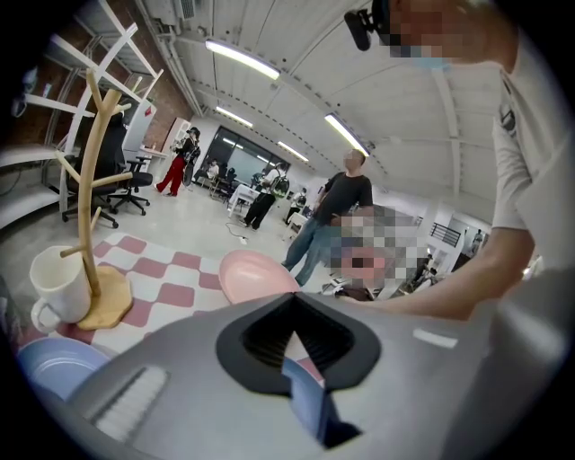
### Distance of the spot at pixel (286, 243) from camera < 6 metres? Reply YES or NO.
YES

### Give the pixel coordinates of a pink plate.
(254, 273)

